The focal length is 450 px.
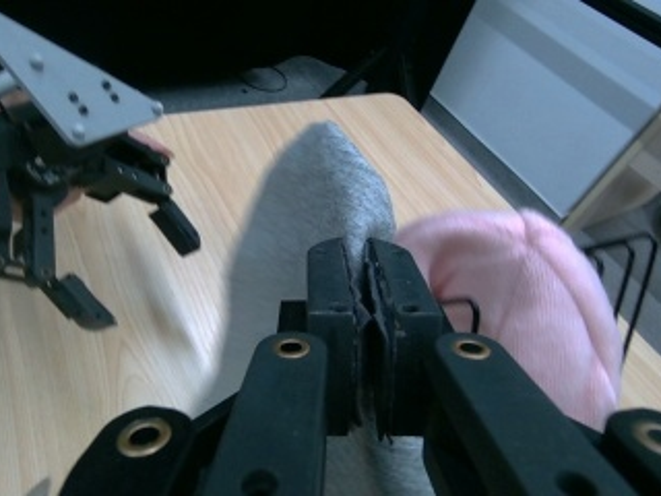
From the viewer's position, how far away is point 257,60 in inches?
67.02

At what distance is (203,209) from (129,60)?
4.168ft

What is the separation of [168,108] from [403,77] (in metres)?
0.812

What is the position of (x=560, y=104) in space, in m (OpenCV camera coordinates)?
(0.719, -0.449, 1.416)

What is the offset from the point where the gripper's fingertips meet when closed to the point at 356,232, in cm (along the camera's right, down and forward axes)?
(0.0, -1.0, -1.0)

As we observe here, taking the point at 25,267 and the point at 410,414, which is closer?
the point at 410,414

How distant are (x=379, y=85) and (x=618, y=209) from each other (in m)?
0.987

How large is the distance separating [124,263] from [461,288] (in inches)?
11.40

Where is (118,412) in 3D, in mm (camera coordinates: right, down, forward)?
(-146, 113, 304)

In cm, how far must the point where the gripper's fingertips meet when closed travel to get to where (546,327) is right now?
12.9

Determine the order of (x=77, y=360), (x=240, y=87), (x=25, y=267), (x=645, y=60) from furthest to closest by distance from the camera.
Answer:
(x=240, y=87)
(x=645, y=60)
(x=77, y=360)
(x=25, y=267)

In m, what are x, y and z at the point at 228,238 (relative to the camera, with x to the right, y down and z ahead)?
(-0.098, -0.009, 0.429)

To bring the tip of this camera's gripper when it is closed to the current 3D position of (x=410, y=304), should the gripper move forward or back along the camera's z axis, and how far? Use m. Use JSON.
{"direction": "back", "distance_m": 0.032}

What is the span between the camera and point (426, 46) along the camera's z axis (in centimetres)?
150.6

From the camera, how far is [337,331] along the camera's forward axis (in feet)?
0.258

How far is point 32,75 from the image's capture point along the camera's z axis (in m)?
0.203

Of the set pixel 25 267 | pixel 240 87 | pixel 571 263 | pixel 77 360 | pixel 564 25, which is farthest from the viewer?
pixel 240 87

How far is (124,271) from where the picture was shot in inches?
14.86

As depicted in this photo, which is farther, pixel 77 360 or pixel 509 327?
pixel 77 360

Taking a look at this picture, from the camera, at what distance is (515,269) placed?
20.4 centimetres

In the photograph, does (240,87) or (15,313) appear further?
(240,87)

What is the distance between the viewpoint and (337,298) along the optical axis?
83 mm

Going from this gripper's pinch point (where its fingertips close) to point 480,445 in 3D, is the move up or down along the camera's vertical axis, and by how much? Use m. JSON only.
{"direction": "down", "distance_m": 0.018}

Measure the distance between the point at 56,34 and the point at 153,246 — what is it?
1.246 meters

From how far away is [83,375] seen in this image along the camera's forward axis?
31.4 cm

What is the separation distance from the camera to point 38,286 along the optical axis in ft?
0.777

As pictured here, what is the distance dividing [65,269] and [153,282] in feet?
0.235
